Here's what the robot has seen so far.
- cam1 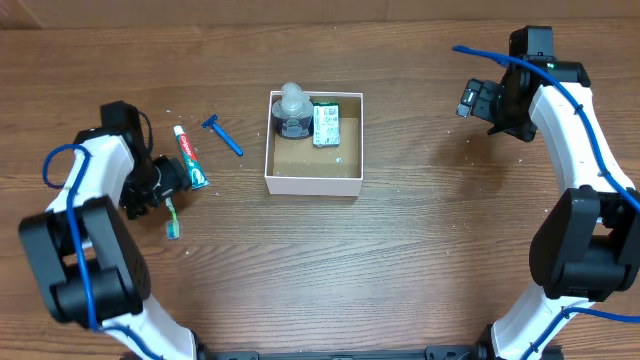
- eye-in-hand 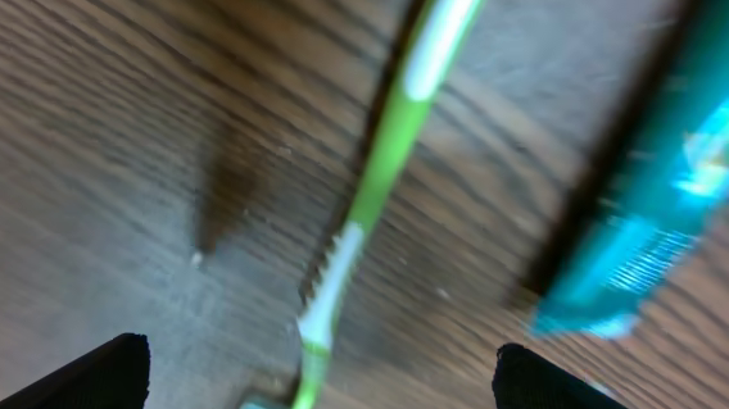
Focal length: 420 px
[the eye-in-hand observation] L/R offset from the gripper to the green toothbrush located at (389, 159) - right 1.6 cm
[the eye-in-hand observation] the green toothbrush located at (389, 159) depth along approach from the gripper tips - 1.7 cm
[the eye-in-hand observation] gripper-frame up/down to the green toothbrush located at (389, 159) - up 4.2 cm
